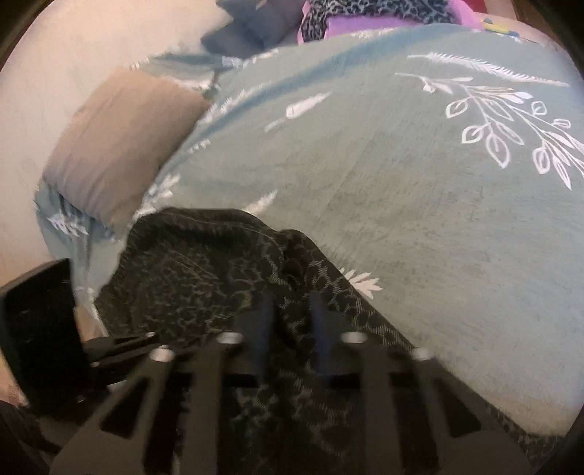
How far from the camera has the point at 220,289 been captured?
176 mm

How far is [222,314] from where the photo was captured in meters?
0.161

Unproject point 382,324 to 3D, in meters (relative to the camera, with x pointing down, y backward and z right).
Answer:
(0.045, -0.107, 0.050)

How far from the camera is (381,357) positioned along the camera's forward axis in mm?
68

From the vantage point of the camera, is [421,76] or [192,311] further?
[421,76]

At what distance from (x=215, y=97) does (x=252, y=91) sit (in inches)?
8.33

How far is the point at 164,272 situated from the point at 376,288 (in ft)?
0.669

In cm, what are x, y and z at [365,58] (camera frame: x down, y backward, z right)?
(-30.8, -27.3, 12.9)

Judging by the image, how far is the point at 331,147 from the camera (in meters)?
0.216

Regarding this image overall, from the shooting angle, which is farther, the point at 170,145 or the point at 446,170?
the point at 170,145

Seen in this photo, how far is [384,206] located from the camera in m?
0.157

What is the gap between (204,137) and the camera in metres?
0.406

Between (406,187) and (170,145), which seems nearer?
(406,187)

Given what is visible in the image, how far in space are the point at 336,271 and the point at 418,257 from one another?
55 mm

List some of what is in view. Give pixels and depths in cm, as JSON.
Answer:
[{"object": "beige pillow", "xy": [120, 145], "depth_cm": 39.0}, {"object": "pants", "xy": [204, 263], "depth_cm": 20.2}]

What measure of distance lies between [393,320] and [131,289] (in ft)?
0.893

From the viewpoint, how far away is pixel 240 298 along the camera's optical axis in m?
0.163

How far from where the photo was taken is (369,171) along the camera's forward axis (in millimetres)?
179
